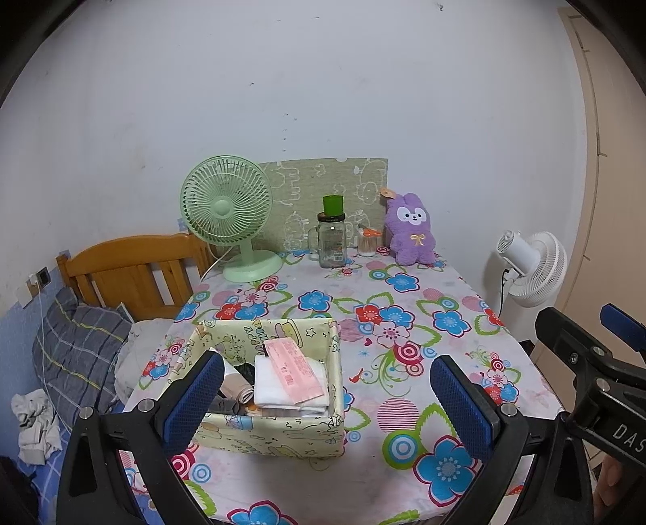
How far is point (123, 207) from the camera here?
662mm

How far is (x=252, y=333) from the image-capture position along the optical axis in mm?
330

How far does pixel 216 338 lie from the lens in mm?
335

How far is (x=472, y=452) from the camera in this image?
62 millimetres

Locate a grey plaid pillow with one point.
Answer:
[76, 351]

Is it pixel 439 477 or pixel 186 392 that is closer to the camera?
pixel 186 392

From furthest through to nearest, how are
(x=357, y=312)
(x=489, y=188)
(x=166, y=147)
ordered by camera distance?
(x=489, y=188) > (x=166, y=147) > (x=357, y=312)

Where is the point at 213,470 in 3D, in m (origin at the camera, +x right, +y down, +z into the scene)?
(-0.138, 0.232, 0.217)

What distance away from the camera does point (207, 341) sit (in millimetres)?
325

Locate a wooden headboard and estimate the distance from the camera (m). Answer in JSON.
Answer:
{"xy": [133, 275], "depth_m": 0.762}

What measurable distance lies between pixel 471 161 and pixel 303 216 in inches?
23.73

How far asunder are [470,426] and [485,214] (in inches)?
36.23

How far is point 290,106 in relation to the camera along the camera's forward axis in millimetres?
576

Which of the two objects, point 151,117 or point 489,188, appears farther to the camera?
point 489,188

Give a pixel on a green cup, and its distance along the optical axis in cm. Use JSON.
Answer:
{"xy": [333, 205], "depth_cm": 60.3}

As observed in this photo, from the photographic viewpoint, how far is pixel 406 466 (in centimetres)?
22.3

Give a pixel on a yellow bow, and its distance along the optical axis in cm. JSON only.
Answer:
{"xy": [418, 238], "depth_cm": 64.7}

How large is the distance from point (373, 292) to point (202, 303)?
40.6 centimetres

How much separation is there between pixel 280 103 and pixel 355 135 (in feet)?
0.778

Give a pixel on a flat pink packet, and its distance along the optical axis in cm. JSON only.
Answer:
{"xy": [296, 371], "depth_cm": 27.4}

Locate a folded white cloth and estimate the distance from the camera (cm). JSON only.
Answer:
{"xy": [279, 387], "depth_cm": 25.7}

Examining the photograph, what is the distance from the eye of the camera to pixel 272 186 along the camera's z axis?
695mm

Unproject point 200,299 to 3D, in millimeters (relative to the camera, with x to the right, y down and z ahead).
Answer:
(-313, 42, 565)
